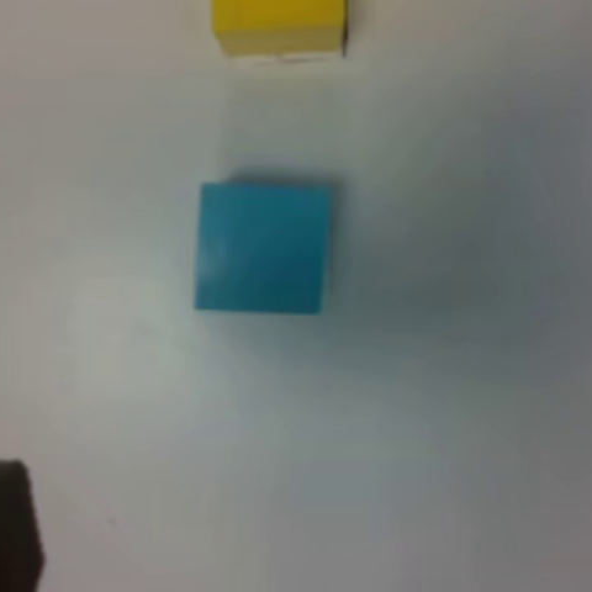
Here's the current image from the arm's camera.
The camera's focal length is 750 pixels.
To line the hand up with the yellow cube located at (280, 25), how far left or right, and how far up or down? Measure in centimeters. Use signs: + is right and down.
[-0.6, -6.1]
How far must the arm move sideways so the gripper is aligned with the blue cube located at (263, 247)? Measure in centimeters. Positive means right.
-1.2
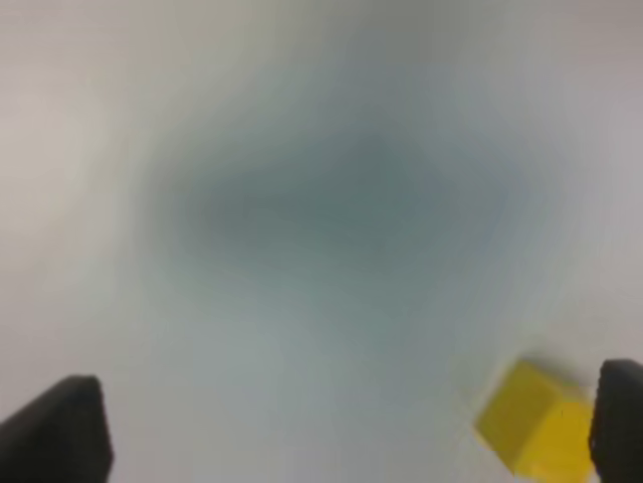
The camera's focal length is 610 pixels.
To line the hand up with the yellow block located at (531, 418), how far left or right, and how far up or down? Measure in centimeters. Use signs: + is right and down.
[9.7, 11.1]
